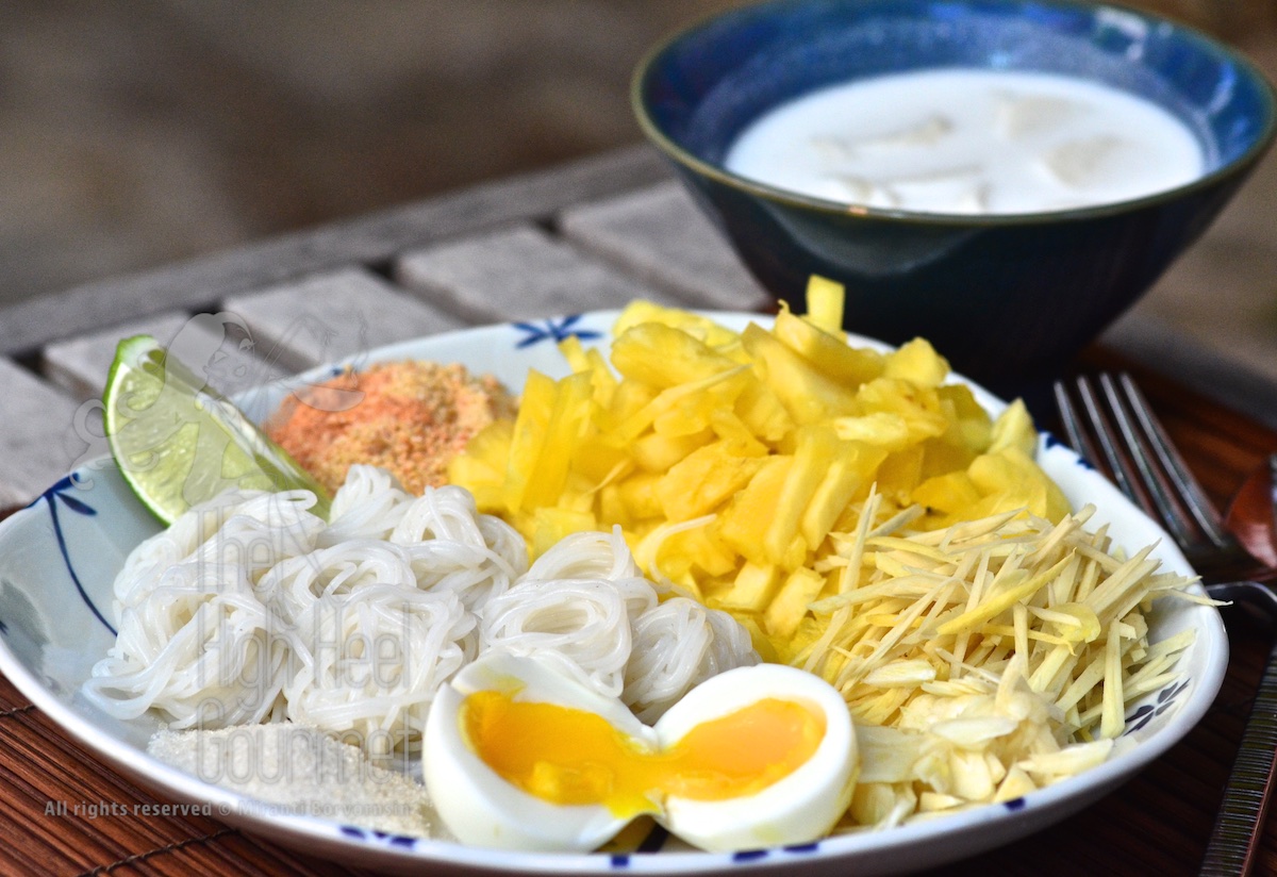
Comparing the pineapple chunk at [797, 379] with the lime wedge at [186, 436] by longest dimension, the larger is the lime wedge.
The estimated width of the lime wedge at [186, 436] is 28 mm.
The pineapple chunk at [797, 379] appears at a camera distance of 404 mm.
